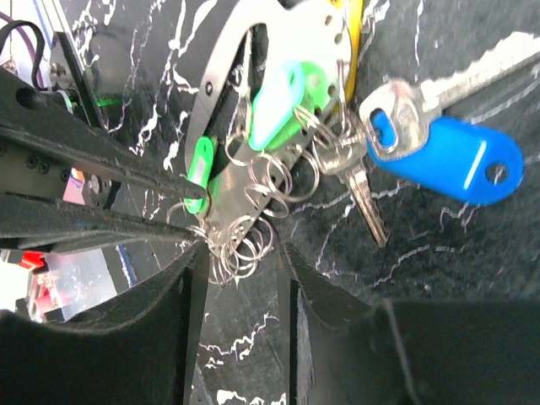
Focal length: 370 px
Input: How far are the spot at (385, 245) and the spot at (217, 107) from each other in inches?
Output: 4.6
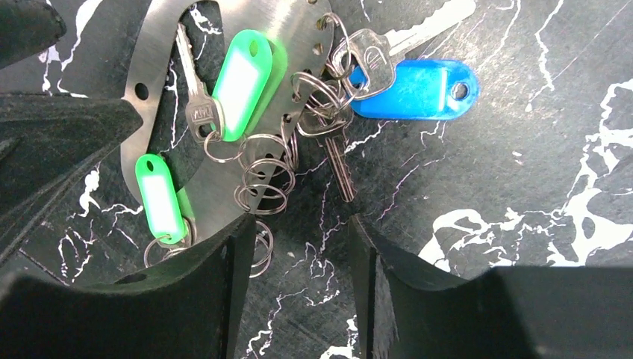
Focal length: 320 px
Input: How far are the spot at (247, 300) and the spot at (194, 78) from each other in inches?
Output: 4.8
